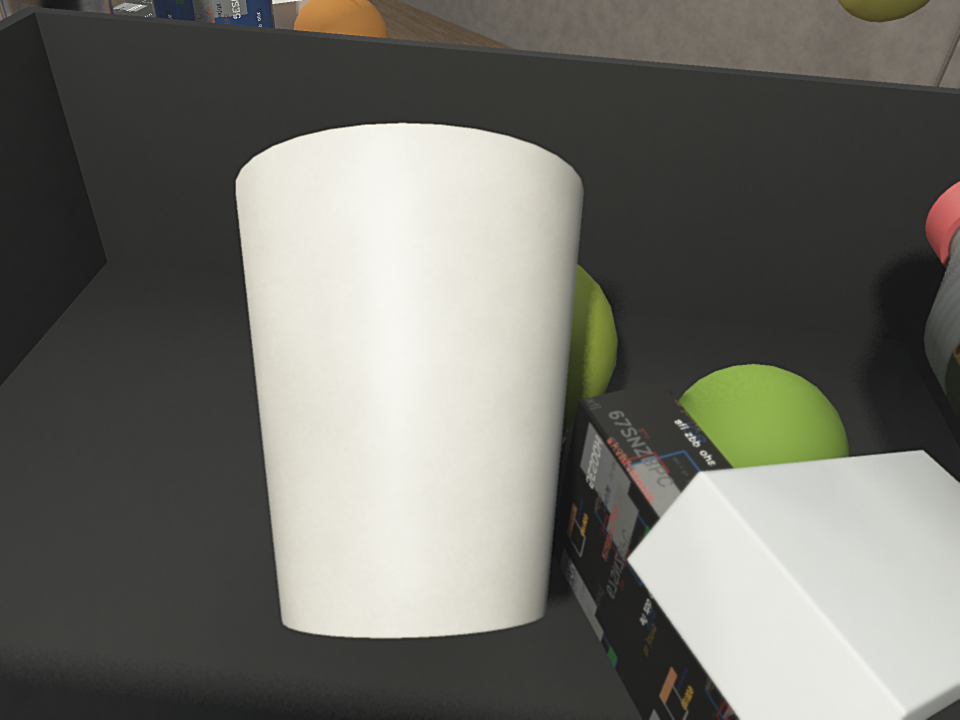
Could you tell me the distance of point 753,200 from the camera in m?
0.333

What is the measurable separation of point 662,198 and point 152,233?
0.781 feet

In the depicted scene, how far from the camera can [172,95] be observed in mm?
326

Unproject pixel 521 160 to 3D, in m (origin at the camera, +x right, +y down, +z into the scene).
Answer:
(0.009, -0.044, 0.173)

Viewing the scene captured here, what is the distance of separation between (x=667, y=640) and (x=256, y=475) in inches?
6.21

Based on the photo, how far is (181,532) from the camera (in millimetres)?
262

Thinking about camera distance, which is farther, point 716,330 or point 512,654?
point 716,330

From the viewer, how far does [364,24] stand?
1.807 ft

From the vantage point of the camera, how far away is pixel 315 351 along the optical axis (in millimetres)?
166

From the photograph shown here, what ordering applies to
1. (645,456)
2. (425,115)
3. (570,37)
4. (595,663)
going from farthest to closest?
(570,37) → (425,115) → (595,663) → (645,456)

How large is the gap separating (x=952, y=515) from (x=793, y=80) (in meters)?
0.192

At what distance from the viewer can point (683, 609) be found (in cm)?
14.0

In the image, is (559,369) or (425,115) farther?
(425,115)

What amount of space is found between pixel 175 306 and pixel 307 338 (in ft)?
0.718

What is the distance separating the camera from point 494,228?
0.552 feet

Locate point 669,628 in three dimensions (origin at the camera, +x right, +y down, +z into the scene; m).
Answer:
(0.048, 0.068, 0.196)

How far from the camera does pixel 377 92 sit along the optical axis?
0.318 meters
